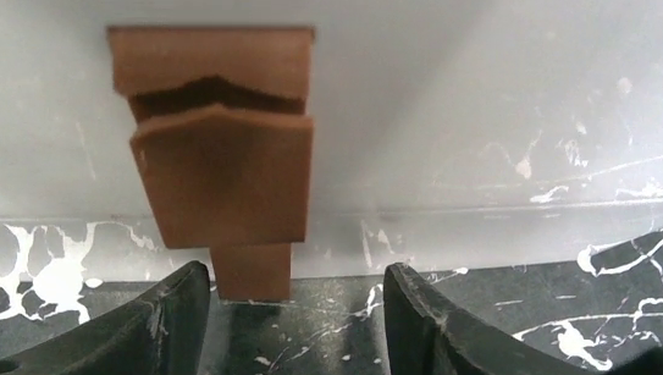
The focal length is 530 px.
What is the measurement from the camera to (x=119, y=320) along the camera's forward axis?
0.095m

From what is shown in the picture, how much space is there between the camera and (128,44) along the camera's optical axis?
51 millimetres

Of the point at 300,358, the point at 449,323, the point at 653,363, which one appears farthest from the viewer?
the point at 300,358

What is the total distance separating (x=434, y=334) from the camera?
90mm

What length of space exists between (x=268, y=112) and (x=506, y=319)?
0.156 metres

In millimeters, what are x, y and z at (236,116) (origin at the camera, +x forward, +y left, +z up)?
(55, 10, 7)

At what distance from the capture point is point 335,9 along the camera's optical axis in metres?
0.050

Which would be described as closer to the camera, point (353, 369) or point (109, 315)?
point (109, 315)

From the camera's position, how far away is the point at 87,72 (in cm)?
5.8

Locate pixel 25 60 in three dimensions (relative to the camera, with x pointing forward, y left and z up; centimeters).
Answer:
(5.7, 3.3, 1.4)

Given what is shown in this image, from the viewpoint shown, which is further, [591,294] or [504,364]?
[591,294]

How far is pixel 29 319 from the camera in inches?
6.71

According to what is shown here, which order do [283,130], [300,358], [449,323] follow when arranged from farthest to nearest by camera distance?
[300,358]
[449,323]
[283,130]

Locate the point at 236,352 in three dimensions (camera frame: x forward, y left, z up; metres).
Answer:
(0.174, 0.032, -0.055)

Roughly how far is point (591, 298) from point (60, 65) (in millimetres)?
189

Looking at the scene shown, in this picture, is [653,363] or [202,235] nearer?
[653,363]

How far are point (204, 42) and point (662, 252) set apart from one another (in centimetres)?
20.5

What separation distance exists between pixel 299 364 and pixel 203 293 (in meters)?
0.055

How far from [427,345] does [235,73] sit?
0.057 meters

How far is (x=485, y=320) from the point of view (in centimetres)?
18.5

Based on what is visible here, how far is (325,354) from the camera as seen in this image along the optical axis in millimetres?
176

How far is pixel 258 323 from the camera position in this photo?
0.584 ft

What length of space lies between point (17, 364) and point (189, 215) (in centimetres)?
3.4
